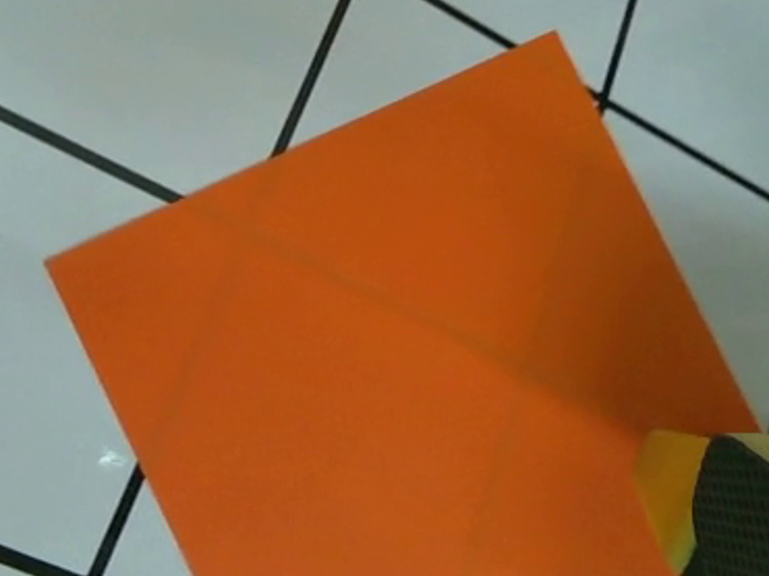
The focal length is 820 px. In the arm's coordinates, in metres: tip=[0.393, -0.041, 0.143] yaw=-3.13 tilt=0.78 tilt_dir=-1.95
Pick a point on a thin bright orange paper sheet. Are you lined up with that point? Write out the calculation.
Thin bright orange paper sheet: at (388, 359)
Going straight down, the gripper lands at: (121, 420)
Error right in the picture ≈ 0.077 m
Error up in the picture ≈ 0.016 m
Picture right, in the arm's axes = (cos(yaw), sin(yaw)) = (cos(-3.13), sin(-3.13)) = (-1.000, -0.012)
Picture up, in the arm's axes = (-sin(yaw), cos(yaw)) = (0.012, -1.000)
Move = error right × picture right + error up × picture up = 0.077 × (-1.000, -0.012) + 0.016 × (0.012, -1.000) = (-0.077, -0.017) m
Goal = tip + move = (0.393, -0.041) + (-0.077, -0.017) = (0.316, -0.058) m
Distance to move = √((-0.077)² + (-0.017)²) = 0.079 m
Lined up (within 0.02 m)? 0.079 ≥ 0.02, so no
